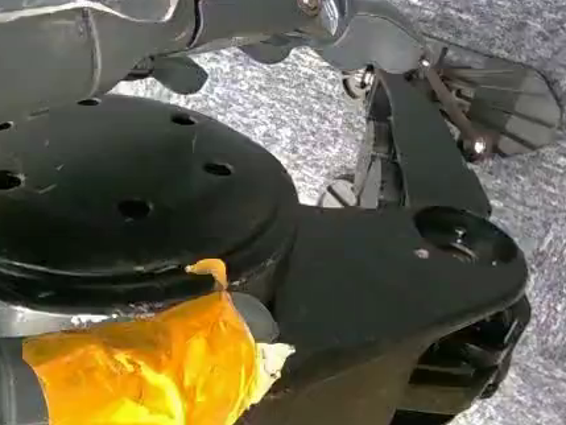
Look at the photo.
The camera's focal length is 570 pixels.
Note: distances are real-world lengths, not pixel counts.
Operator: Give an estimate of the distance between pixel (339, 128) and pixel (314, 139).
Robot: Pixel (339, 128) and pixel (314, 139) are 1.5 inches apart.
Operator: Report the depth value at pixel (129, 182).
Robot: Pixel (129, 182) sits 5.6 inches from the camera.
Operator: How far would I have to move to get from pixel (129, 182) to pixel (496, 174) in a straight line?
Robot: The actual distance between pixel (129, 182) and pixel (496, 174) is close to 20.9 inches.
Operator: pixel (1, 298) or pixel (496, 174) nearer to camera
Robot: From the camera's viewpoint, the closer of pixel (1, 298) and pixel (496, 174) is pixel (1, 298).
